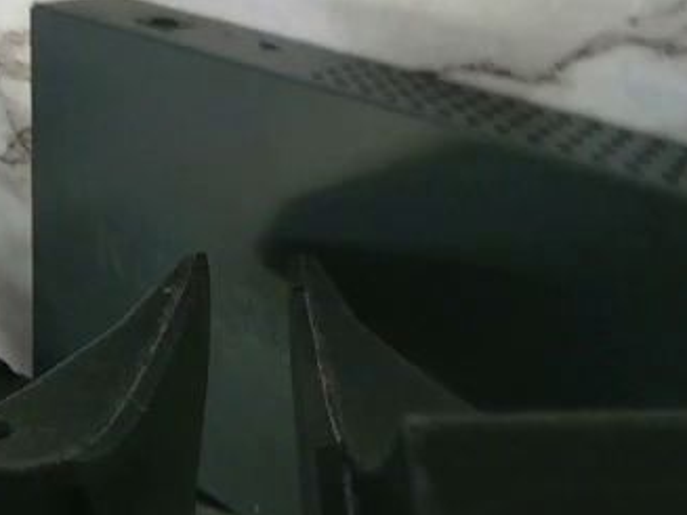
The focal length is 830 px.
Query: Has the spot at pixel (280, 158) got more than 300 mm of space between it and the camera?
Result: no
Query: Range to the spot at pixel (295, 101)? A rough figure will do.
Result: 14 cm
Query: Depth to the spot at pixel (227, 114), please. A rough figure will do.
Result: 15 cm
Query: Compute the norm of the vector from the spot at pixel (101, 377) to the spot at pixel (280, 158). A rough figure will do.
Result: 7 cm
